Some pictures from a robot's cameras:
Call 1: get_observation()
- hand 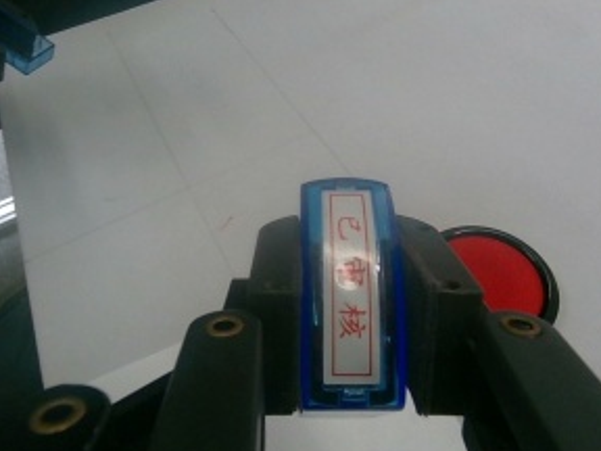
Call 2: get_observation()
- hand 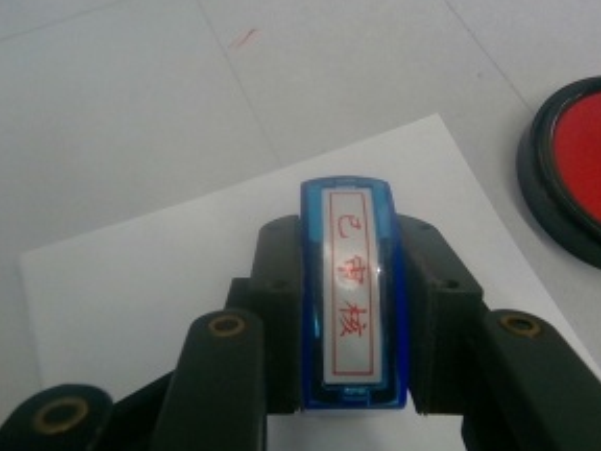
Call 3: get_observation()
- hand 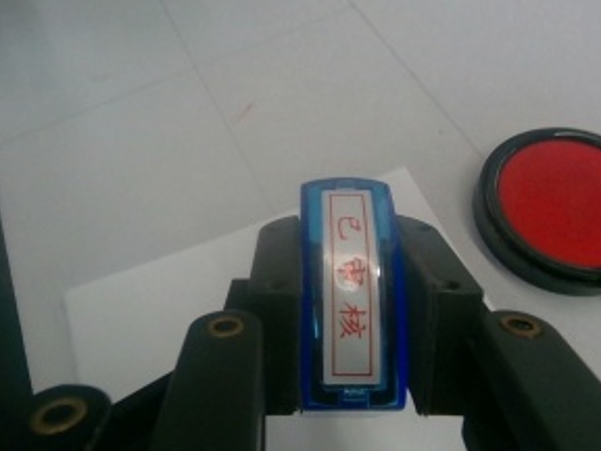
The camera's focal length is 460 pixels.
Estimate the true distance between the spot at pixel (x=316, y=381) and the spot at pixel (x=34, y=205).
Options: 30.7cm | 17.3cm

17.3cm

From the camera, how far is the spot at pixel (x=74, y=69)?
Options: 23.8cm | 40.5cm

23.8cm

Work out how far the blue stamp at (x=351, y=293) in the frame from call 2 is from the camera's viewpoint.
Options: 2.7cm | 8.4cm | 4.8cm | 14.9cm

8.4cm

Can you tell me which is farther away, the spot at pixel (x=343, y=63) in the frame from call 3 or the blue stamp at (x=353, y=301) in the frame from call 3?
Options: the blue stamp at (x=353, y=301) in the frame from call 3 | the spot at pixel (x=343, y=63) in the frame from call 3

the spot at pixel (x=343, y=63) in the frame from call 3

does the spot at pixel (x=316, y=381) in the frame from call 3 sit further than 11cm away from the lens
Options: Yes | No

No

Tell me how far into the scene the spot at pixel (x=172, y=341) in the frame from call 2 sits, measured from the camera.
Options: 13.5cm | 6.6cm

13.5cm

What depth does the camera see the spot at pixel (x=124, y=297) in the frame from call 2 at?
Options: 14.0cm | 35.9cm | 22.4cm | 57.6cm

14.0cm

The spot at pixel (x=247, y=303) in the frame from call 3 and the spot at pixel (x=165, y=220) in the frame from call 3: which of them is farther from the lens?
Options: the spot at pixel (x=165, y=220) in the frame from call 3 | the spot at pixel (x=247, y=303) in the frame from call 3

the spot at pixel (x=165, y=220) in the frame from call 3

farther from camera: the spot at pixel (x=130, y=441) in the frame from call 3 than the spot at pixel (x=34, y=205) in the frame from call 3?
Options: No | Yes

No

